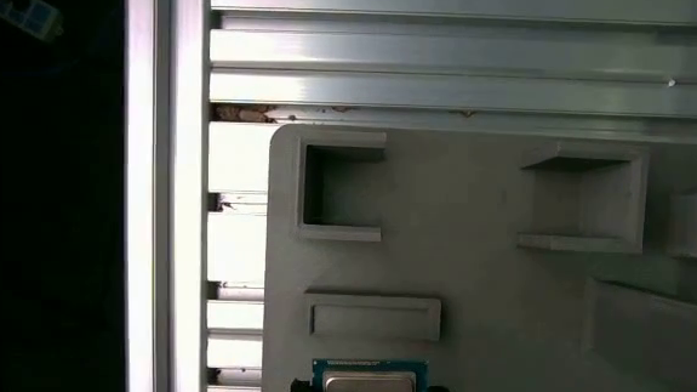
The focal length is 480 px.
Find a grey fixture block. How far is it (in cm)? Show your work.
Location: (589, 186)
Edges: (533, 195), (645, 199)
Apparent span = sqrt((645 - 533)^2 + (199 - 195)^2) = 112 px
Physical span: about 4.6 cm
Distance from the camera = focal length * physical span / apparent span = 480 * 4.6 / 112 = 19.7 cm
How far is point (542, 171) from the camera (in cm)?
20.6
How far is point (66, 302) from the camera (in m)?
1.064
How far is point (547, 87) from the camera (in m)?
0.212
